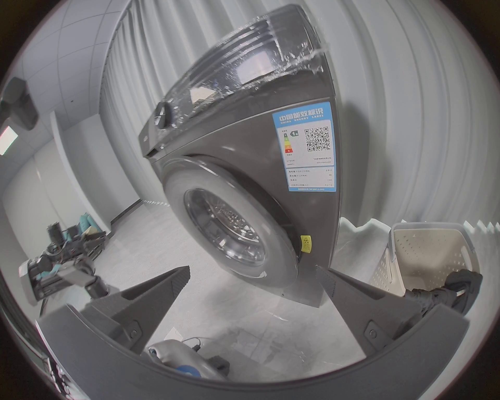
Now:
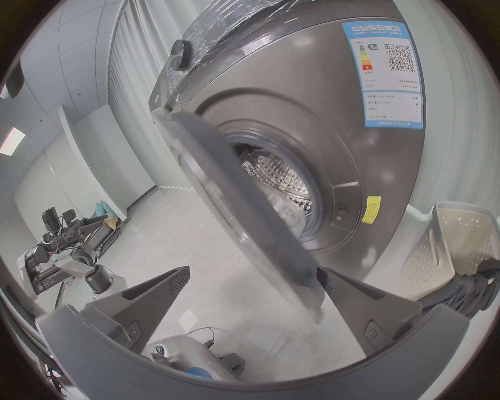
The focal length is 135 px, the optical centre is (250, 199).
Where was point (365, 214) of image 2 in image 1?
[302, 246]
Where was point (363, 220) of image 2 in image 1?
[302, 250]
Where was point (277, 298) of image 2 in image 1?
[253, 311]
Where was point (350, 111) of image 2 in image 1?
[277, 180]
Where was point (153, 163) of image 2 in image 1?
[139, 178]
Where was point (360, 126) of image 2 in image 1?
[285, 190]
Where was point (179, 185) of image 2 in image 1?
[163, 201]
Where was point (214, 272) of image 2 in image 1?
[196, 288]
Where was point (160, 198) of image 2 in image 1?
[145, 214]
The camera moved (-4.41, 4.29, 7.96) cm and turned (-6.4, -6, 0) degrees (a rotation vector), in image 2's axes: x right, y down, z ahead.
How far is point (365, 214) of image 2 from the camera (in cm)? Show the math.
Match in image 1: (302, 246)
Lens distortion: too large to triangulate
Estimated depth ≈ 16.6 cm
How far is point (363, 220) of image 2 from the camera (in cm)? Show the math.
Match in image 1: (302, 250)
Lens distortion: too large to triangulate
Estimated depth ≈ 17.4 cm
